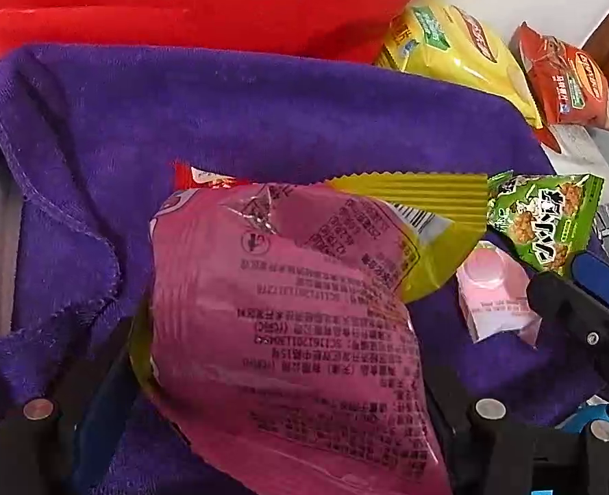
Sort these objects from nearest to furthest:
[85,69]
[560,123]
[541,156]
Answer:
[85,69] → [541,156] → [560,123]

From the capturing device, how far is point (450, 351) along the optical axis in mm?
187

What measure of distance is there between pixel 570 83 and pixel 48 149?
1.609ft

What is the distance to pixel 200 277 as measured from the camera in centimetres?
8.4

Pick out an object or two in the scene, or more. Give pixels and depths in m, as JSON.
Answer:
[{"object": "pale pink packet", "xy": [495, 297], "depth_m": 0.188}, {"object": "green packet", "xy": [542, 222], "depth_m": 0.214}, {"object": "magenta snack packet", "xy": [291, 344], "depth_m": 0.081}, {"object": "yellow-edged packet", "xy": [432, 246], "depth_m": 0.107}, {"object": "purple towel", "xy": [216, 124], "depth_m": 0.197}]

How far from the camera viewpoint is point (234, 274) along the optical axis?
3.29 inches

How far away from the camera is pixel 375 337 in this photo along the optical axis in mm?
85

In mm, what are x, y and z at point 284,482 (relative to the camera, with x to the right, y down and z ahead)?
(-3, 51, 81)

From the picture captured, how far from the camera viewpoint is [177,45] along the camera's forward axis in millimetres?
186

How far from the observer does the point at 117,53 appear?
0.16 meters

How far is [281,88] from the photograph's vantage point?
206mm

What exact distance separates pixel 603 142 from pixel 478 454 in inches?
25.60

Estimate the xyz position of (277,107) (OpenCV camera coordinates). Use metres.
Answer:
(-0.013, -0.073, 0.210)

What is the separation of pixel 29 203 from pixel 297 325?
0.406 ft

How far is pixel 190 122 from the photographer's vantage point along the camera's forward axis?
0.19 metres

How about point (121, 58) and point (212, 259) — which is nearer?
point (212, 259)

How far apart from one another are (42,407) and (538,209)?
0.24 metres

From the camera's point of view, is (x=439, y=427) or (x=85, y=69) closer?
(x=439, y=427)
